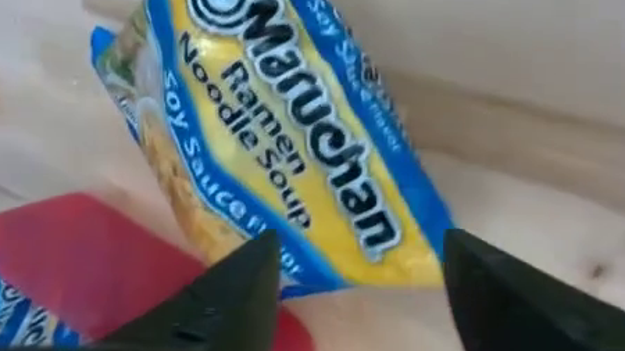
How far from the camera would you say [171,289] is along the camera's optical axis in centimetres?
21.4

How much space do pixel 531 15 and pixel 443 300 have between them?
0.347 feet

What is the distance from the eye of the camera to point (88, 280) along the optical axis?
20.5cm

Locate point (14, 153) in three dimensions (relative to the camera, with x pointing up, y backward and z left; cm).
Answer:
(1.4, -28.2, 18.3)

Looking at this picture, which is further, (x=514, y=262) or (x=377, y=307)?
(x=377, y=307)

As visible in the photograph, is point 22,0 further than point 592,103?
Yes

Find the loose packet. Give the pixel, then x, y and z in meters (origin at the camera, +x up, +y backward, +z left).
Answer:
[284,124], at (0.015, -0.133, 0.008)

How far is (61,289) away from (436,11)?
187 mm

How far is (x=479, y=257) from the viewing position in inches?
3.34

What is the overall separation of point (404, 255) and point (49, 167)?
232 millimetres

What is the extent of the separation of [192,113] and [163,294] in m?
0.102

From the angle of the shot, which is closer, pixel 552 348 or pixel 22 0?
pixel 552 348

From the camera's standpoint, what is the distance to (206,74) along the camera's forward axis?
0.135 metres

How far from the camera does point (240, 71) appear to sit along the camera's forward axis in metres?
0.130

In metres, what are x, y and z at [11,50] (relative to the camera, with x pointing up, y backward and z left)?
(0.066, -0.244, 0.159)

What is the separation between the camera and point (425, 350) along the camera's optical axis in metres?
0.187

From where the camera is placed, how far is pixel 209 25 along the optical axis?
0.130 meters

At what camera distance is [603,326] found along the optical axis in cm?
5.9
